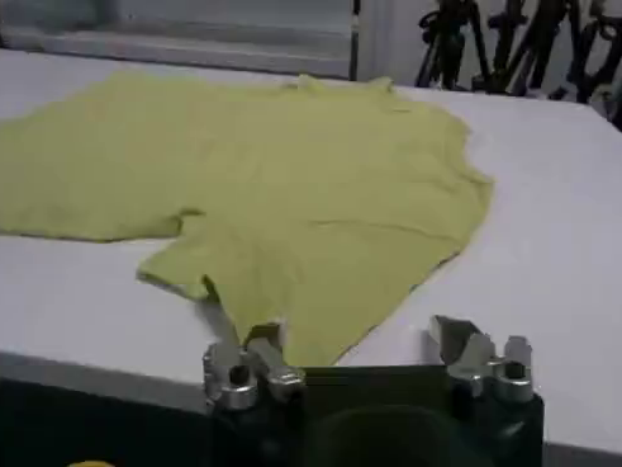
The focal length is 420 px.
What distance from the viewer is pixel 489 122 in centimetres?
53.2

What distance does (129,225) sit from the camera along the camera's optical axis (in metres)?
0.321

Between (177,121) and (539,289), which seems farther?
(177,121)

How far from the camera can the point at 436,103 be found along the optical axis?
59.7 cm

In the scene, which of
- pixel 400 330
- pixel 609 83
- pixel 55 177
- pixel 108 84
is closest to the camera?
pixel 400 330

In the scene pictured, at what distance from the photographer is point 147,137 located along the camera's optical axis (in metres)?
0.468

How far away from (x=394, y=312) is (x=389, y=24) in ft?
4.752

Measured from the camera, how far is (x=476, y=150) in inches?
17.78

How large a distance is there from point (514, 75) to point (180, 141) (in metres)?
1.062

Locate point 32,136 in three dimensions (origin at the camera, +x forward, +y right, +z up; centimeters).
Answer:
(46.6, -28.8, 10.0)

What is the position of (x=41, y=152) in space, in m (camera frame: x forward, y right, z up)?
(0.431, -0.259, 0.077)

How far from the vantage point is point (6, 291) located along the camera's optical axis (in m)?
0.265

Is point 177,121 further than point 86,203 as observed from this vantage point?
Yes

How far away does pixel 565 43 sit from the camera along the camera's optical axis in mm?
1136

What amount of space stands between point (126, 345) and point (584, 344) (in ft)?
0.819

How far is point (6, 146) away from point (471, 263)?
45.1 centimetres

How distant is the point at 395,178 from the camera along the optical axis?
38.4cm

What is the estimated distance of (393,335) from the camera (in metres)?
0.228

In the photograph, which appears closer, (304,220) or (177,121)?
(304,220)

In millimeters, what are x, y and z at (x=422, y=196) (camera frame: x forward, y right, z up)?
(352, 96, 32)

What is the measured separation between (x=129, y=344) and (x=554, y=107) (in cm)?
64.1

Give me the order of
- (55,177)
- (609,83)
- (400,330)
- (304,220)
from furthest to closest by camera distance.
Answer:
(609,83)
(55,177)
(304,220)
(400,330)

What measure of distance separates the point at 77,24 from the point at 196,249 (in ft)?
4.779
